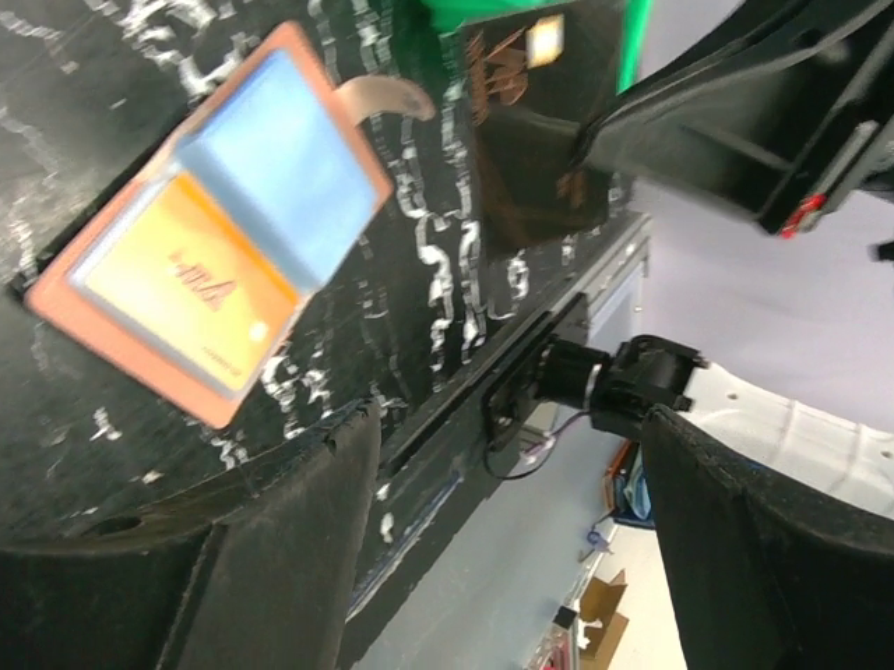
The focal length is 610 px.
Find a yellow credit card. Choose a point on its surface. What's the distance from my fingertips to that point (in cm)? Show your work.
Where the fingertips would meet: pixel (507, 413), depth ~ 14.9 cm
Yellow credit card: pixel (180, 278), depth ~ 24.2 cm
Forward = object depth - fingertip depth = 24.2 - 14.9 = 9.3 cm
Right of the fingertips ~ -13.3 cm
Down from the fingertips ~ -4.3 cm
Distance = sqrt(forward**2 + right**2 + down**2) = sqrt(9.3**2 + (-13.3)**2 + (-4.3)**2) = 16.8 cm
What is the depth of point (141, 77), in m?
0.222
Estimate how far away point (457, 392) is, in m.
0.479
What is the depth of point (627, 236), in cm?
74.4
